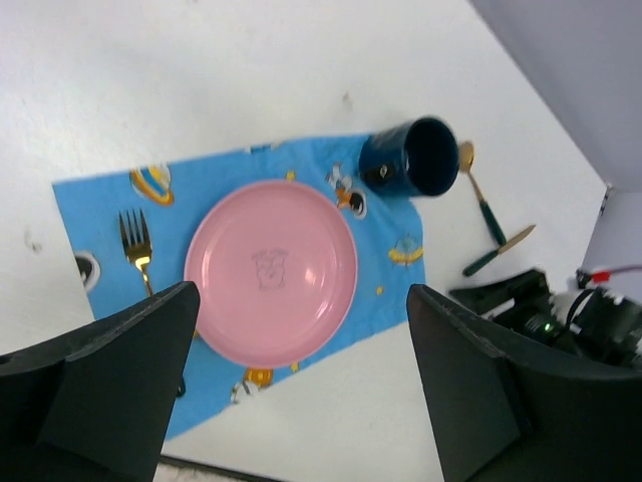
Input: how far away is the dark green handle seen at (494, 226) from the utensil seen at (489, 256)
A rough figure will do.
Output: 5 cm
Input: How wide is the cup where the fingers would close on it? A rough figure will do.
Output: 8 cm
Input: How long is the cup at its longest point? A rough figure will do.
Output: 11 cm
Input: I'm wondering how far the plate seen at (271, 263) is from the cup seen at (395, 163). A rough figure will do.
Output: 17 cm
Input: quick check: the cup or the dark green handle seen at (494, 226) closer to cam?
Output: the cup
